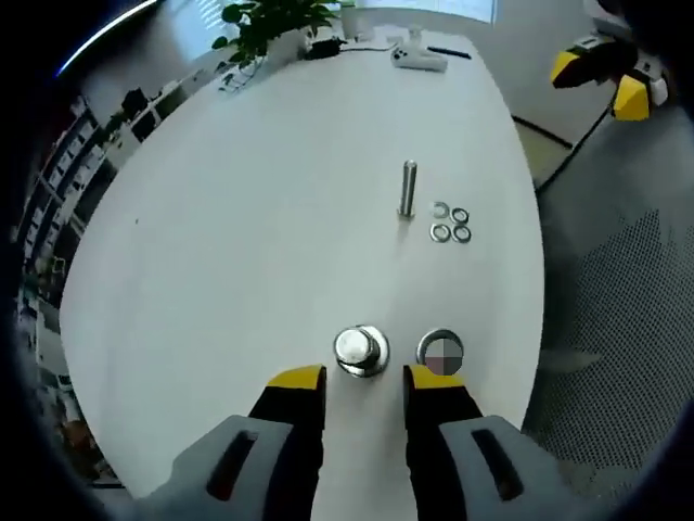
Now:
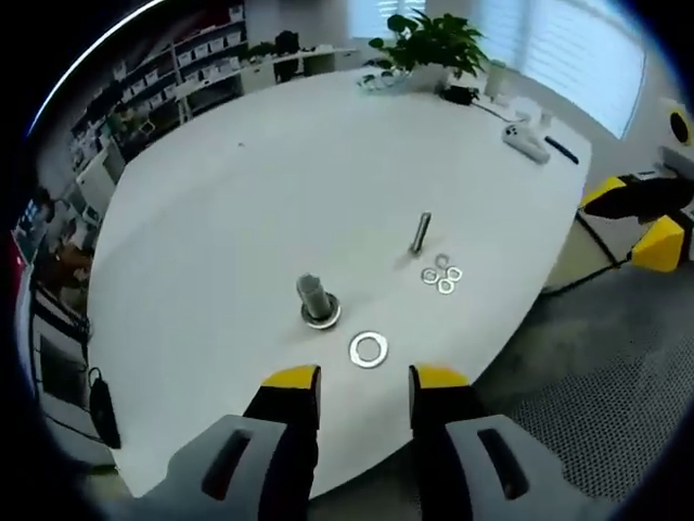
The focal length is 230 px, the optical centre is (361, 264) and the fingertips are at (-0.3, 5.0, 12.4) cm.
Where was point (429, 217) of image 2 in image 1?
[415, 168]
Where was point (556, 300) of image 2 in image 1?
[553, 187]
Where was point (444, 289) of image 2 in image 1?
[460, 237]
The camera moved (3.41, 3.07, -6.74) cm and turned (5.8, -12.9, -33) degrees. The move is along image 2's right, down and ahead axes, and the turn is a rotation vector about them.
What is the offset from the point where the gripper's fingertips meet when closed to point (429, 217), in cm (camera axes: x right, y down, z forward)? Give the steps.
Same point in image 1: (415, 168)
Lens distortion: small
Corrected for the turn = (415, 168) rotated by (-5.8, 12.9, 33) degrees = (511, 247)
Parallax in x = 511 - 429 = 82 px
Pixels from centre = 511 - 361 = 150 px
Depth = (focal length * move right - pixels from centre * move ahead) / parallax = (230 * 3.41 - 150 * (-6.74)) / 82 = (784.3 - (-1011)) / 82 = 1795.3 / 82 = 21.9 cm
Right of the camera ≈ 6.8 cm
Down from the camera ≈ -4.7 cm
From the fingertips = (right, down, depth) - fingertips = (6.8, -4.7, 21.9) - (-0.3, 5.0, 12.4) = (7.1, -9.7, 9.5) cm
Between the fingers? no
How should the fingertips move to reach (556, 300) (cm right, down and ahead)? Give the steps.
Same point in image 1: (553, 187)
Lens distortion: too large to triangulate
Depth ≈ 20.5 cm
Right of the camera ≈ 24.2 cm
Down from the camera ≈ 4.4 cm
From the fingertips = (right, down, depth) - fingertips = (24.2, 4.4, 20.5) - (-0.3, 5.0, 12.4) = (24.5, -0.6, 8.1) cm
Between the fingers? no
